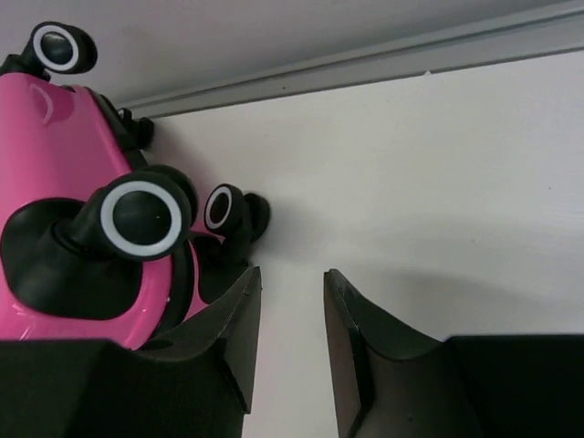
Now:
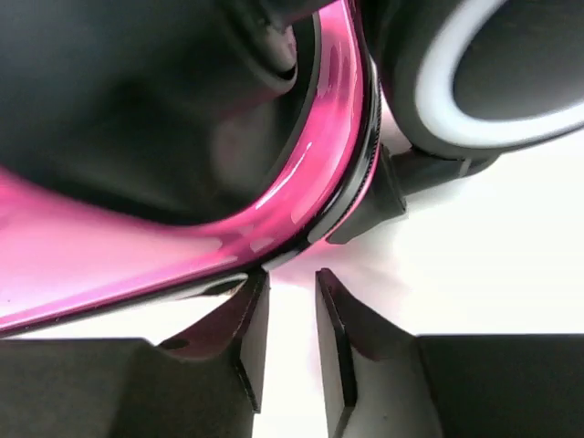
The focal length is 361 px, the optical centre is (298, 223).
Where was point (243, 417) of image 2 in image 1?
on the gripper
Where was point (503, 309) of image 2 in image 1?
out of view
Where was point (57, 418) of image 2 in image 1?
on the gripper
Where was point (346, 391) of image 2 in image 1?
on the gripper
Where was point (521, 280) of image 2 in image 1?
out of view
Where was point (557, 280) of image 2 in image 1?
out of view
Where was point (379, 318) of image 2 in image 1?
on the gripper
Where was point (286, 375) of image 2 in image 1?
out of view
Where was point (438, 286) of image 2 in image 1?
out of view
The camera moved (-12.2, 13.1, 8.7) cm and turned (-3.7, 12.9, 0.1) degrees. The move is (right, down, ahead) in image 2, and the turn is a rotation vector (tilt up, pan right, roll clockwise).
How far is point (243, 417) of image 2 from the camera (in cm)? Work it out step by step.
In image 1: it moves with the camera, so can't triangulate
Estimated depth ≈ 8.1 cm
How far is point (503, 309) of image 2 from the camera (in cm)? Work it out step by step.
In image 1: out of view, so can't triangulate
Estimated depth ≈ 19.8 cm
